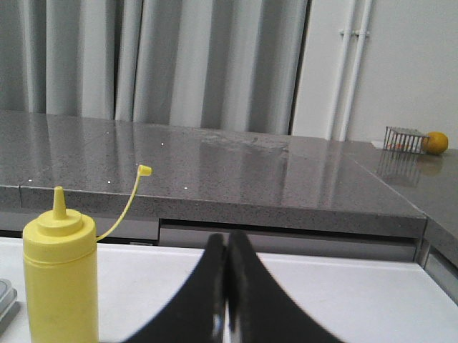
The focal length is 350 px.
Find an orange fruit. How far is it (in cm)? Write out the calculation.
Location: (434, 143)
Edge pixels: (436, 131), (436, 154)
Apparent span = 154 - 131 = 23 px
Actual span ≈ 6.9 cm
Depth = focal length * actual span / apparent span = 350 * 6.9 / 23 = 105.0 cm
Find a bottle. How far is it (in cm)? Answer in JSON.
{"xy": [61, 274], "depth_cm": 31.0}
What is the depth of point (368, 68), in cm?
111.3
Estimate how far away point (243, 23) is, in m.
1.12
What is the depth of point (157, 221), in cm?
61.3
